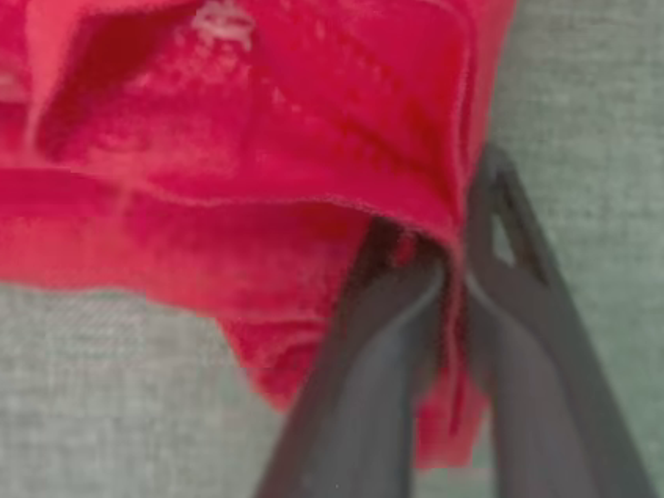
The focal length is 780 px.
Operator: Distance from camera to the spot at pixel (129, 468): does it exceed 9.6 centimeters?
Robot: yep
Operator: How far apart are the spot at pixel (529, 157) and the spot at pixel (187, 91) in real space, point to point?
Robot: They're about 4.4 centimeters apart.
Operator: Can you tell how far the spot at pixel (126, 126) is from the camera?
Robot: The depth is 9.1 centimeters.
